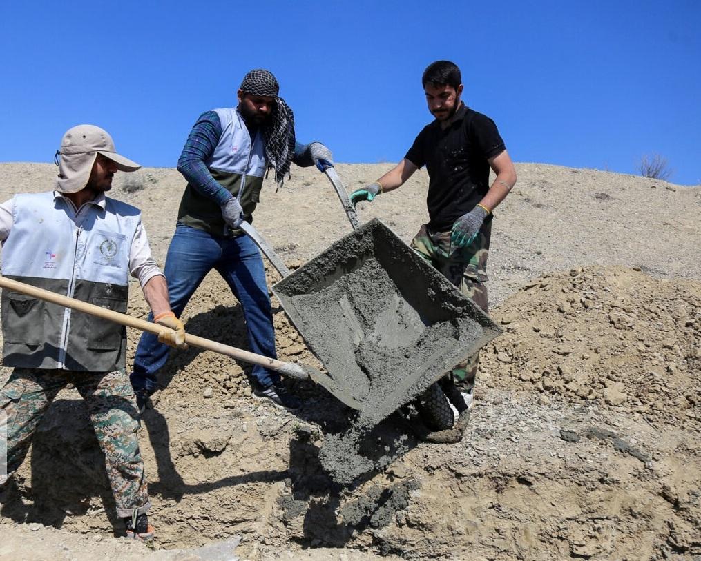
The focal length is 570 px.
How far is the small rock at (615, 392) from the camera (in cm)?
396.3
